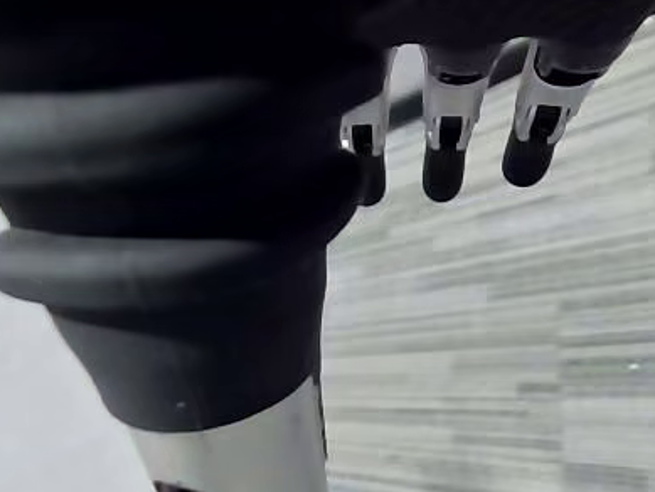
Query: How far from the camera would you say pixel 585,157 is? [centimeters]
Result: 69.9cm.
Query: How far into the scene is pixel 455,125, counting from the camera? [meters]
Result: Somewhere near 0.145m.
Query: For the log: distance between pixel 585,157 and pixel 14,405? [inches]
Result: Roughly 33.0in in a straight line.
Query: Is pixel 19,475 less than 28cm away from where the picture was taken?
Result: nope
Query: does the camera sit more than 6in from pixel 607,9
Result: nope
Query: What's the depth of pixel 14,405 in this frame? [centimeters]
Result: Approximately 68.3cm.
